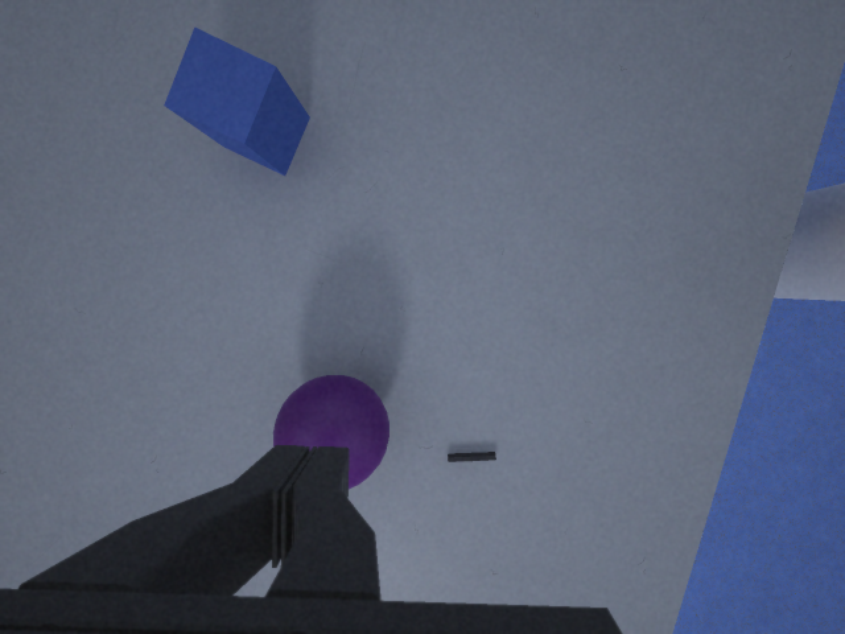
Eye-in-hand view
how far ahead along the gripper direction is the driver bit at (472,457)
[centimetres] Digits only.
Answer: 14.2
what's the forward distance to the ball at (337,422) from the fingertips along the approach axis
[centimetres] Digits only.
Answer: 8.3
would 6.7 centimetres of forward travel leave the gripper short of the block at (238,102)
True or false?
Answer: True.
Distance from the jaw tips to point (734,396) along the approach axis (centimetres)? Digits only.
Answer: 14.7
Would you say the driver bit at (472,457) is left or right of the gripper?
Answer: right
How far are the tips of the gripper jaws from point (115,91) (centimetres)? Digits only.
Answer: 28.5
